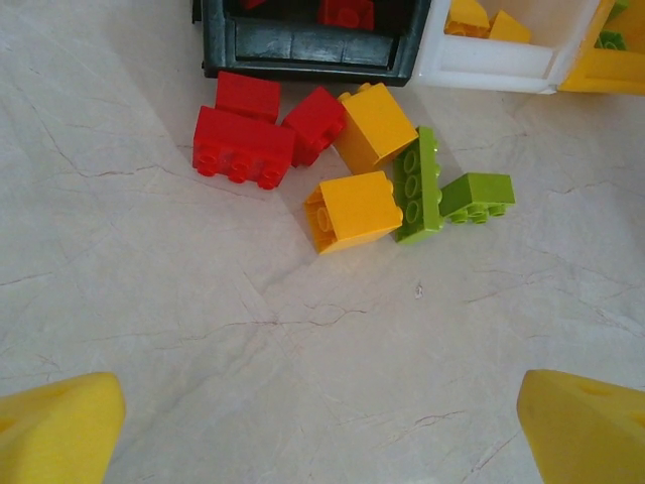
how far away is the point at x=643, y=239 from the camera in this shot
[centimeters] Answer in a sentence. The camera is 31.0 cm from the point at x=643, y=239.
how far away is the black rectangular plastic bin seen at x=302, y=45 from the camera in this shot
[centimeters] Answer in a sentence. The camera is 21.1 cm from the black rectangular plastic bin seen at x=302, y=45.
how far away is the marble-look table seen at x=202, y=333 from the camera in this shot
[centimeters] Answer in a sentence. The camera is 19.3 cm from the marble-look table seen at x=202, y=333.
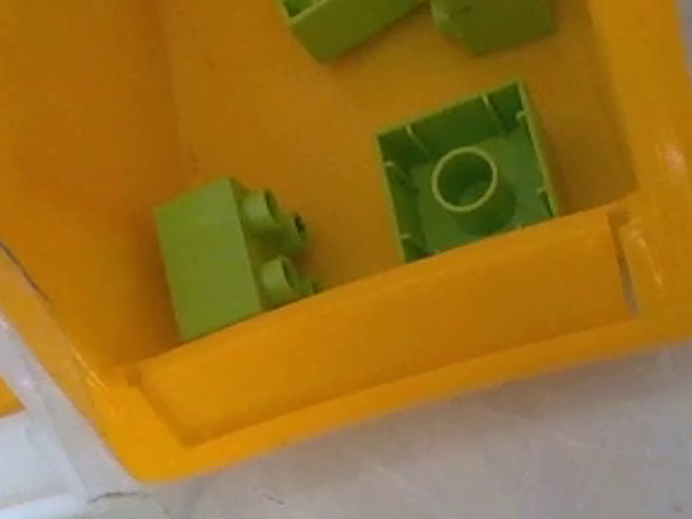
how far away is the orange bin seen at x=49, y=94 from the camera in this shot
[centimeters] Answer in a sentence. The camera is 19.3 cm from the orange bin seen at x=49, y=94.
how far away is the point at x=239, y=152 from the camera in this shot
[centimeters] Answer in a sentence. The camera is 23.9 cm from the point at x=239, y=152.
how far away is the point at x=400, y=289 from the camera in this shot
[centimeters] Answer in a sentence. The camera is 16.7 cm from the point at x=400, y=289.
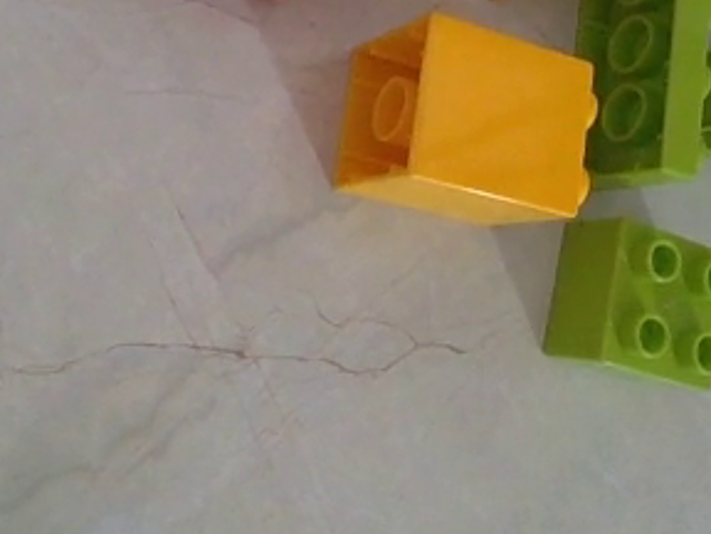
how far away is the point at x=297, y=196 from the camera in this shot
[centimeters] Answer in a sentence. The camera is 20.0 cm from the point at x=297, y=196.
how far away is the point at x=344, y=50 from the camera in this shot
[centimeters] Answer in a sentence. The camera is 20.6 cm from the point at x=344, y=50.
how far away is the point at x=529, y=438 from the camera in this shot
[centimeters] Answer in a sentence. The camera is 22.6 cm from the point at x=529, y=438.
